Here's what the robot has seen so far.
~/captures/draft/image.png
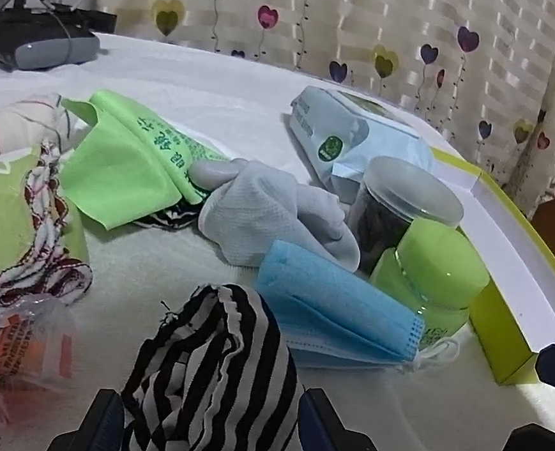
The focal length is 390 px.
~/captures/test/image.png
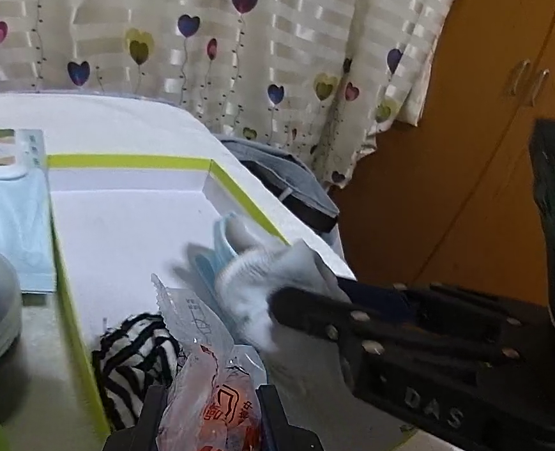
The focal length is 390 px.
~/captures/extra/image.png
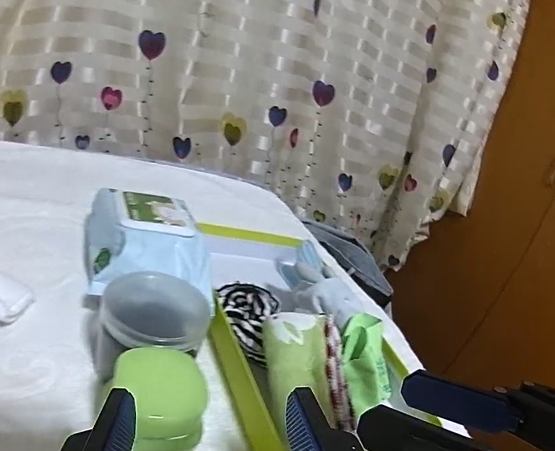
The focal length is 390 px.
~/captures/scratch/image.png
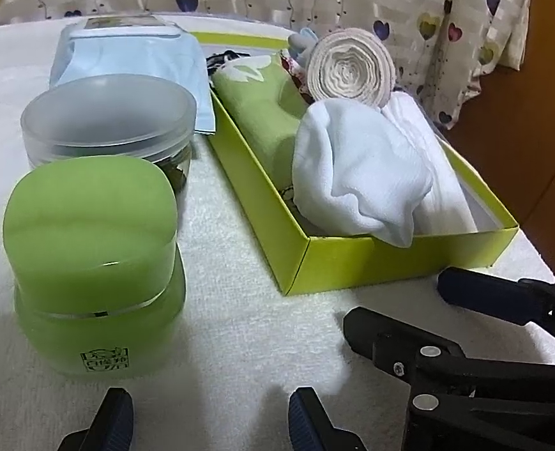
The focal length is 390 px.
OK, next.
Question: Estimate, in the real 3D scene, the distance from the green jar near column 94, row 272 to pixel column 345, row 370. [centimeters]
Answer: 10.3

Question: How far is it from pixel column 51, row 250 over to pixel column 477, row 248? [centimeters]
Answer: 20.1

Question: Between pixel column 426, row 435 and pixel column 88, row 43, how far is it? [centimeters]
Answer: 22.2

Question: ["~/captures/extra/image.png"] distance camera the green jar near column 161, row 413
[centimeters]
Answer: 16.0

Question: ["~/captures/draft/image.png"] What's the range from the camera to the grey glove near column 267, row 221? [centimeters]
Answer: 19.7

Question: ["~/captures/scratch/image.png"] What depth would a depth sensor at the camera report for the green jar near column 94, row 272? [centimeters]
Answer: 8.3

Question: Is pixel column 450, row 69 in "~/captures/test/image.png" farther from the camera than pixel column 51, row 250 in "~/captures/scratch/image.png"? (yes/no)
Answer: yes

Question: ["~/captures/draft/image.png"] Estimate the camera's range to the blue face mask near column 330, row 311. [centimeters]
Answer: 16.8

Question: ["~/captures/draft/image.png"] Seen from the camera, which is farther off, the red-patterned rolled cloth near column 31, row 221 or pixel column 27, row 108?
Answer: pixel column 27, row 108

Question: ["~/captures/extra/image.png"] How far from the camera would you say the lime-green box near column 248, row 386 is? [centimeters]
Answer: 23.7

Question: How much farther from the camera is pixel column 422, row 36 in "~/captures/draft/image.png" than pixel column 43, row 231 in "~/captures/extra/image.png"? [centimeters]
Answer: 42.2

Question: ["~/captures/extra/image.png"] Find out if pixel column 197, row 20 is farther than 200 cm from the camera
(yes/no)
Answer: no

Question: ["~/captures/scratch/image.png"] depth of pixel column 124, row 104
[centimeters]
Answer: 14.3

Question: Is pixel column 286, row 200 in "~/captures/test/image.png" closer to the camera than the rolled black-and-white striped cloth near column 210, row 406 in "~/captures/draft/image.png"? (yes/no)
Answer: no

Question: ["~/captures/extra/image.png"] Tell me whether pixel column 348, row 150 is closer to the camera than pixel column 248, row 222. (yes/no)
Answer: no

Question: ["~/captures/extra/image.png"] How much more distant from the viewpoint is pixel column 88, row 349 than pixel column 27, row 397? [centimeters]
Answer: 5.7

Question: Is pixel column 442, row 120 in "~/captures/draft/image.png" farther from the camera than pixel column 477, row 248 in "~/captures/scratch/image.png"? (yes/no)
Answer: yes

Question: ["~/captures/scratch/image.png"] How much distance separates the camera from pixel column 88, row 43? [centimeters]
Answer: 17.6

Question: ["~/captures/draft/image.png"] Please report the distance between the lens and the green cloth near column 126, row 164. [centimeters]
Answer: 18.8

